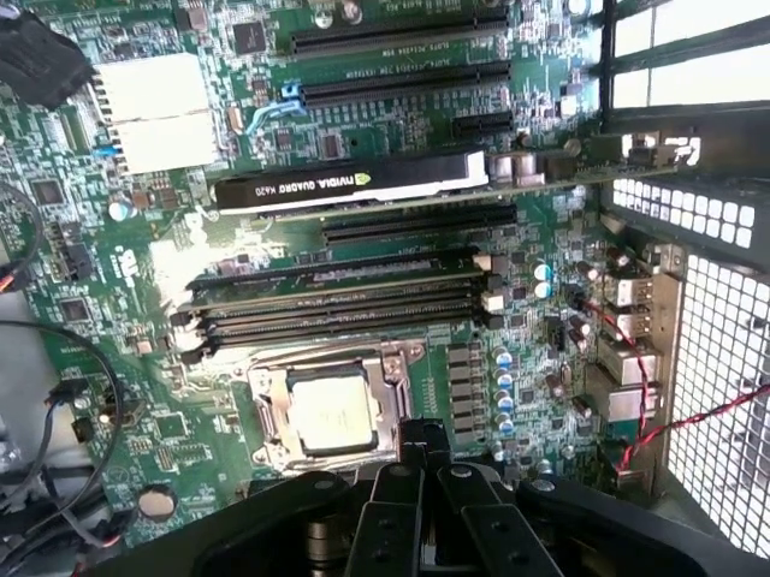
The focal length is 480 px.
Query: What camera-frame translation would place the motherboard @ x=319, y=210 exactly where the black NVIDIA Quadro graphics card @ x=359, y=183 is (left/right, up/down, forward/back)?
Result: Right by 1.3 centimeters, up by 0.8 centimeters, back by 0.3 centimeters
Query: Is the black NVIDIA Quadro graphics card over 3 centimeters across?
Result: No
